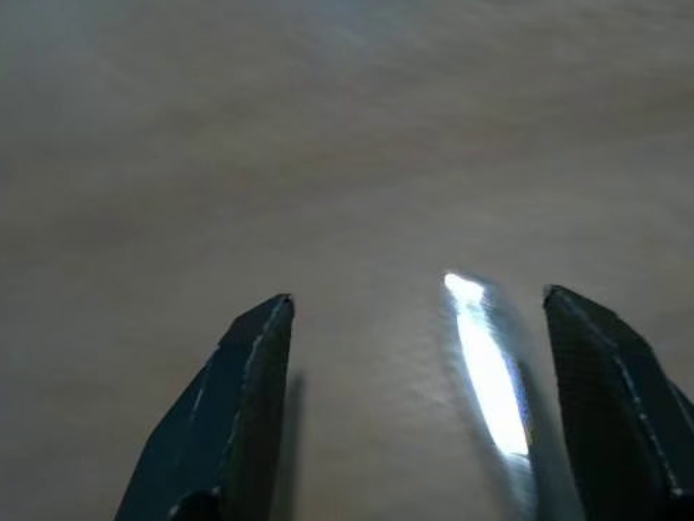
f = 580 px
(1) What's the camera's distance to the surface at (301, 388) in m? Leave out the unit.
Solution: 0.155
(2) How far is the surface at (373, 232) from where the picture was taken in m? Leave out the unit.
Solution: 0.175
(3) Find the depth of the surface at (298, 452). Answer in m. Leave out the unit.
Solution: 0.147
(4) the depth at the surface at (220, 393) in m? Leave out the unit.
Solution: 0.078
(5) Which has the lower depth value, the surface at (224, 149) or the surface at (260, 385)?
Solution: surface at (260, 385)
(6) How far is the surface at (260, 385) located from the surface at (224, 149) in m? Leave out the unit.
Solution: 0.127
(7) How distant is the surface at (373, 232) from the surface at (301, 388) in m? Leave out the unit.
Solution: 0.051
